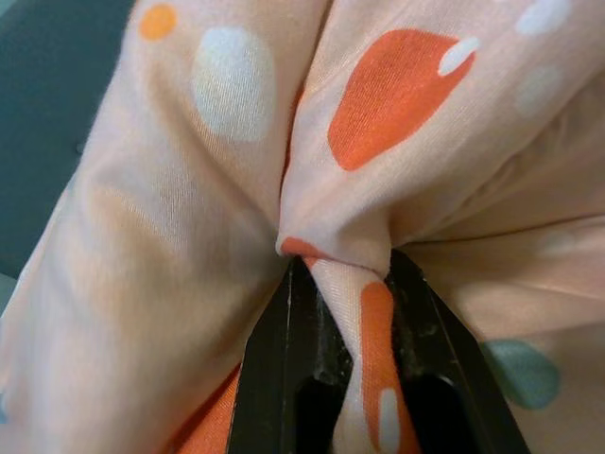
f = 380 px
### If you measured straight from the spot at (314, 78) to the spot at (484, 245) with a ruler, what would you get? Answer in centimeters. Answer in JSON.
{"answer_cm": 6}

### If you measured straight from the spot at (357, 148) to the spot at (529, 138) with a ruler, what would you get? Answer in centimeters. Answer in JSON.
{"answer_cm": 3}

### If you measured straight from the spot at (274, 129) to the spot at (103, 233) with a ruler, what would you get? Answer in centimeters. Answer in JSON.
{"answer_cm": 4}

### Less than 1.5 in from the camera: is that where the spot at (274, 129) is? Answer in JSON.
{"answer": false}

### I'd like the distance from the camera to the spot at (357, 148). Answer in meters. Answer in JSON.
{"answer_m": 0.07}

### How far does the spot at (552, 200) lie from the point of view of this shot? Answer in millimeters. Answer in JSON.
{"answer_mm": 80}

